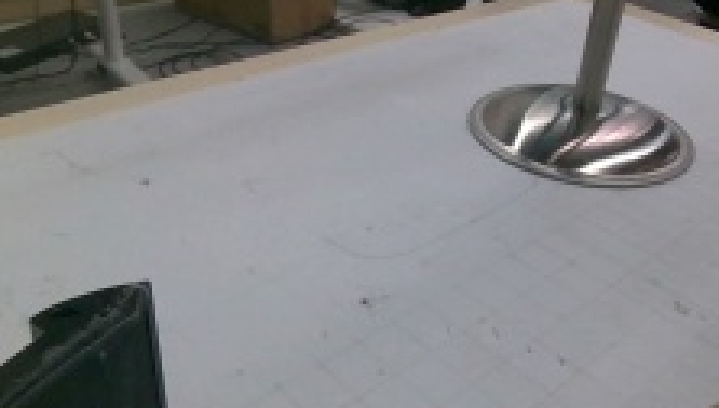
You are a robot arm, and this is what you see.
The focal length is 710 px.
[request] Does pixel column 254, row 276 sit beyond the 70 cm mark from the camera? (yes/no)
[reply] No
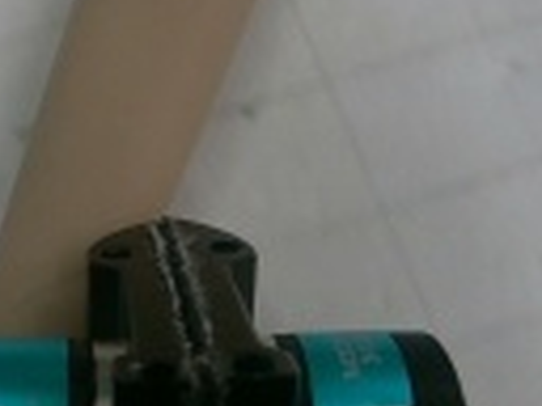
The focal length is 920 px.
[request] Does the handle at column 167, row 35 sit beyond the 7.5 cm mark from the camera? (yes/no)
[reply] Yes
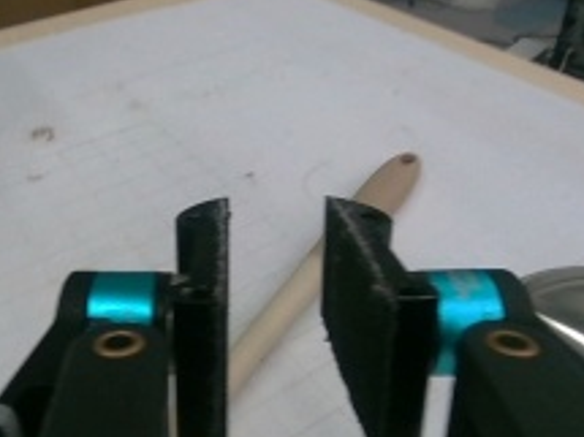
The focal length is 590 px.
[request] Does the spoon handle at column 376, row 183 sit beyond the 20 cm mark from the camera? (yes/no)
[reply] Yes
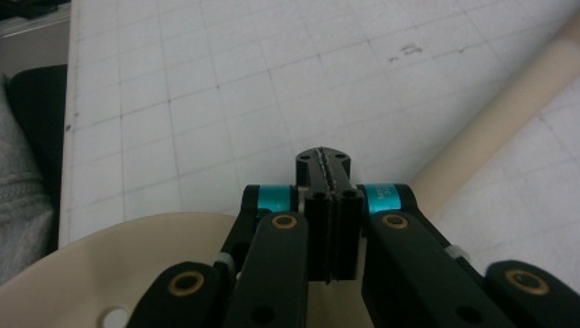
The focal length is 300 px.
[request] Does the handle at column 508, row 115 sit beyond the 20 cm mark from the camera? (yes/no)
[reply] No
